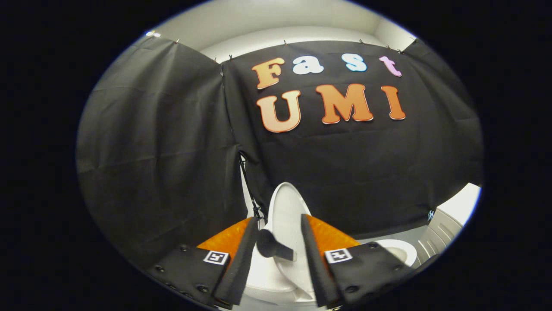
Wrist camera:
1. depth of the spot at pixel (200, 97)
about 78.6 centimetres
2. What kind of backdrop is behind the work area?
Hanging black fabric.
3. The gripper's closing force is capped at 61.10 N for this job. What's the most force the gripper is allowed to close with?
The closing force is capped at 61.10 N.
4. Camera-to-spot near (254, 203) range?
about 121.9 centimetres
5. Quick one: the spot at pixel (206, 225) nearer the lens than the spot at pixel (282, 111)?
yes
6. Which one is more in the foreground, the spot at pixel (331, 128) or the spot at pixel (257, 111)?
the spot at pixel (331, 128)
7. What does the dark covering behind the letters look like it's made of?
It looks like it's made of cloth, with visible folds and wrinkles.
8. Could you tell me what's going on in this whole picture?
A fisheye camera looks out over a gripper with black and orange fingers, with a pale rounded object between them. Behind it hangs dark material with colourful letters spelling "Fast UMI". Some white objects are partly visible at the lower right.
